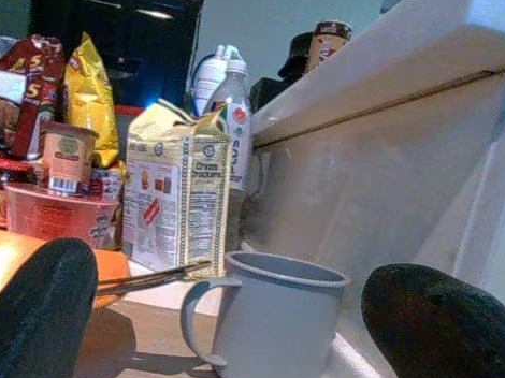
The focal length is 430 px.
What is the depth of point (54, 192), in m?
0.494
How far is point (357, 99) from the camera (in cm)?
30.8
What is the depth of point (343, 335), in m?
0.309
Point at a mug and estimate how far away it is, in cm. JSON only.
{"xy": [274, 336], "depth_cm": 26.4}
